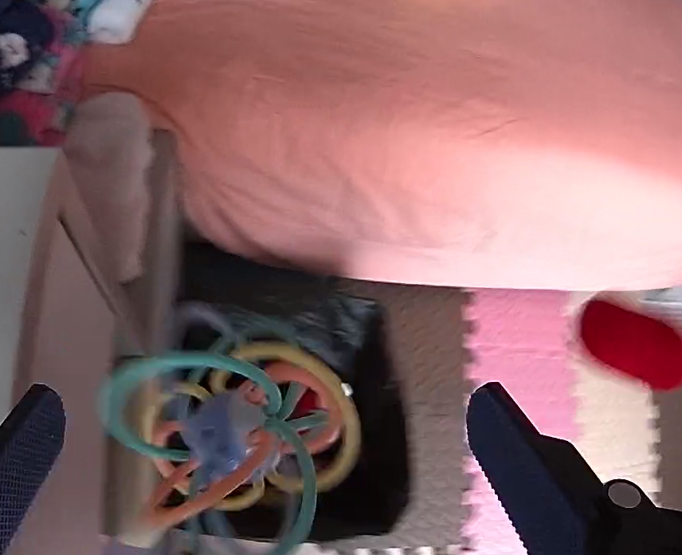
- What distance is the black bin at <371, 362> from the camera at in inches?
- ~30.1 inches
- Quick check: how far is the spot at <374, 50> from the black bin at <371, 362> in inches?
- ~18.3 inches
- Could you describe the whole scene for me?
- A gripper hovers over a room where a large surface draped in peach-pink fabric fills the upper part of the view. Below it, a toy of colorful looped tubes sits over a black container, next to foam floor tiles. A red object lies off to the right, and some patterned fabric is visible in the top left corner.
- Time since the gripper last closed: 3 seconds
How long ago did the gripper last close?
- The gripper last closed 3 seconds ago.
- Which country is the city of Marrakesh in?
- Morocco
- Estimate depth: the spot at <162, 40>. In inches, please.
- ~21.4 inches
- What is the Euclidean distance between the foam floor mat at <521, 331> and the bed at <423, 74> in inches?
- ~25.4 inches
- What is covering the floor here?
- The floor is covered with interlocking foam tiles in pink, cream and greyish brown.
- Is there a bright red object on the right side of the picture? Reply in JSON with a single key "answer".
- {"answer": "yes"}
